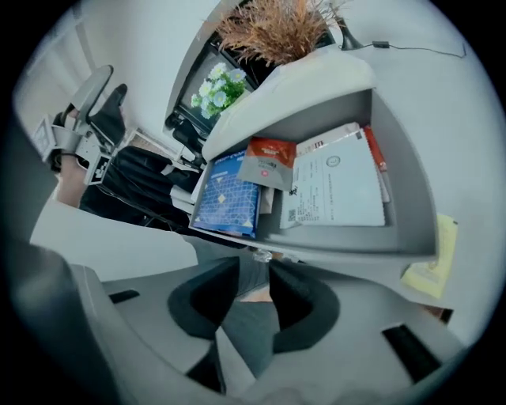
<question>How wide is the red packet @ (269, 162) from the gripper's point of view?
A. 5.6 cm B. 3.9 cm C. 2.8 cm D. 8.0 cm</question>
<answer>A</answer>
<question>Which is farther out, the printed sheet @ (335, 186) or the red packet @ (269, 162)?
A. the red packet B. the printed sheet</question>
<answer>A</answer>
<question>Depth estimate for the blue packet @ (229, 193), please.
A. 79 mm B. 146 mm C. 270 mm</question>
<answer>B</answer>
